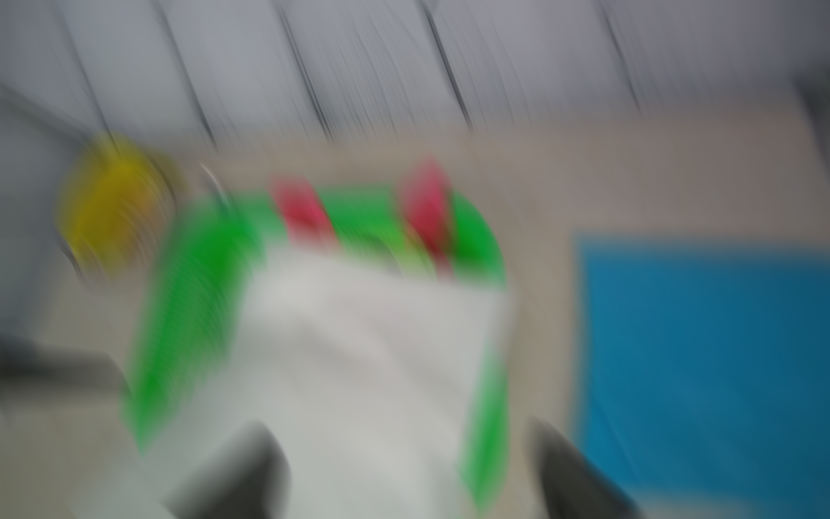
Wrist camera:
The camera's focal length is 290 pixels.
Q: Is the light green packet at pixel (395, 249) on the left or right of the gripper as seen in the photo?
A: Left
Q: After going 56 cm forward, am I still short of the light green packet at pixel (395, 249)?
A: No
